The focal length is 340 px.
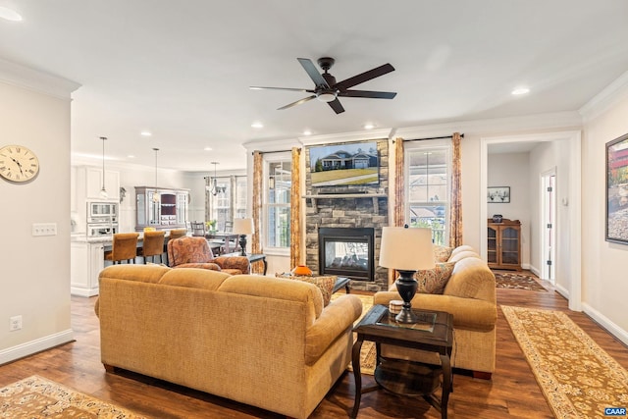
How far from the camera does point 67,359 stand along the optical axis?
309 centimetres

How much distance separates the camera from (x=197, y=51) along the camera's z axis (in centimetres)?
284

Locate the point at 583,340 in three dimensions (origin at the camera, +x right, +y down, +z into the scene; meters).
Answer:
(2.78, 1.35, 3.51)

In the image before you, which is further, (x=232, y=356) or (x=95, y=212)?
(x=95, y=212)

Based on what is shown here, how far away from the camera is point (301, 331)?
201 centimetres

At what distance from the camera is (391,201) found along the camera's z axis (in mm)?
5691

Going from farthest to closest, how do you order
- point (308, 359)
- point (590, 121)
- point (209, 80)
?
1. point (590, 121)
2. point (209, 80)
3. point (308, 359)

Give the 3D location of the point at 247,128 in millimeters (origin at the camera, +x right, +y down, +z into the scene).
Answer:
(-1068, -1313, 5484)

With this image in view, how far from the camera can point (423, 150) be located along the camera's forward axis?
564 centimetres

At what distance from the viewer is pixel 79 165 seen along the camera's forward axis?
8211 millimetres

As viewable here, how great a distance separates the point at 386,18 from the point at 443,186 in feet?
12.2

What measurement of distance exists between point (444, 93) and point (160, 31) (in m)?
2.95

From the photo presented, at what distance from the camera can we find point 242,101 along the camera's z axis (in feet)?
13.6

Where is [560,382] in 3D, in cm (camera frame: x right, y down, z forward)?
(191, 134, 264)

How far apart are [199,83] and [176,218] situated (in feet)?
25.6

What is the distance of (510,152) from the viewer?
25.2 feet

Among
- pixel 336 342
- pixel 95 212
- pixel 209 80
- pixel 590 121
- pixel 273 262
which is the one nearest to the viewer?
pixel 336 342

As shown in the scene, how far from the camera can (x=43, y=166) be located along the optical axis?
3342mm

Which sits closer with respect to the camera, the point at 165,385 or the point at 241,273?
the point at 165,385

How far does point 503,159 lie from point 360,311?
6758 millimetres

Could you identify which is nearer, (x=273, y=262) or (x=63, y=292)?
(x=63, y=292)

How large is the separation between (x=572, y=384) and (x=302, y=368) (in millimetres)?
2172

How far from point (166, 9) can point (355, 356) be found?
258 centimetres
